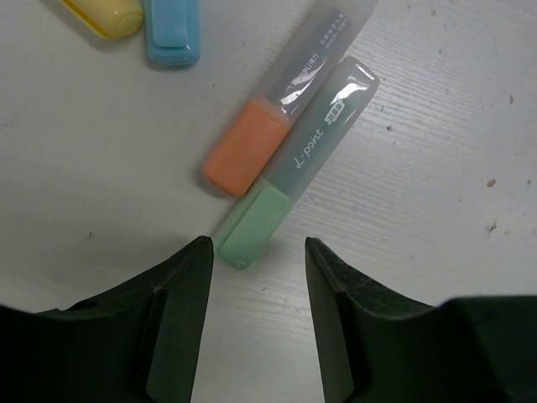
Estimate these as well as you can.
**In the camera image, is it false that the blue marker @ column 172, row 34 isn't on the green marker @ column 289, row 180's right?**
No.

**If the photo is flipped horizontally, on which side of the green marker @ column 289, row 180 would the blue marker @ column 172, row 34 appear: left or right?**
Right.

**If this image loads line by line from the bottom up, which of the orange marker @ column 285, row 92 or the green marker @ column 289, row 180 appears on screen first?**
The green marker.

